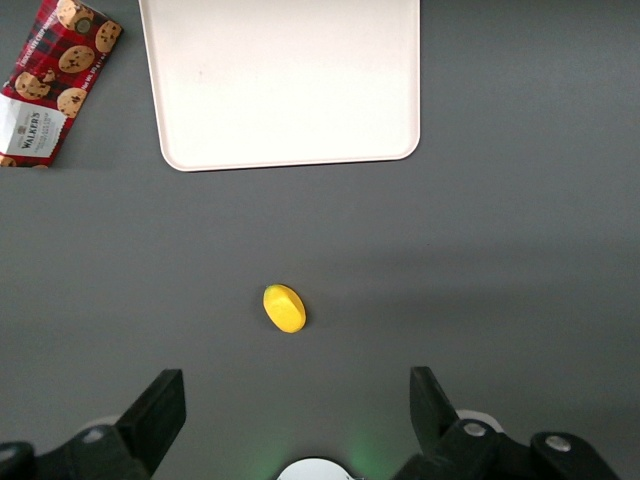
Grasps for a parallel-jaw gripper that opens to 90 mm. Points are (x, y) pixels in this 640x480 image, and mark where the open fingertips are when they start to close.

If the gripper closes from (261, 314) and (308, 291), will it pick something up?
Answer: Yes

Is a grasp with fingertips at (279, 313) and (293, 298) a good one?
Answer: No

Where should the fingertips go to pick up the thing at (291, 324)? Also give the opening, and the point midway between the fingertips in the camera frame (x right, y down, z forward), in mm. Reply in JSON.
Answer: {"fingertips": [[268, 322], [304, 288]], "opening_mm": 84, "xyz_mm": [-59, 97, 620]}

